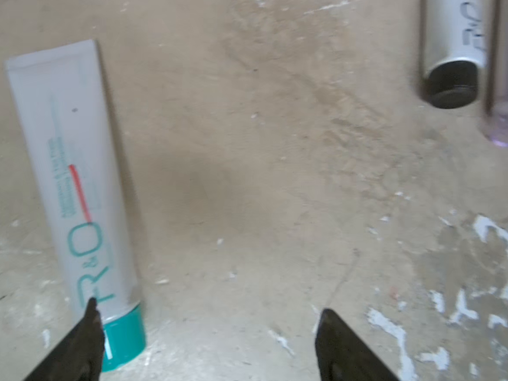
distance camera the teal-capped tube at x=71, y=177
The teal-capped tube at x=71, y=177 sits about 14.6 cm away.
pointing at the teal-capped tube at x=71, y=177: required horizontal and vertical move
The move is 7.2 cm to the left and 1.6 cm up.
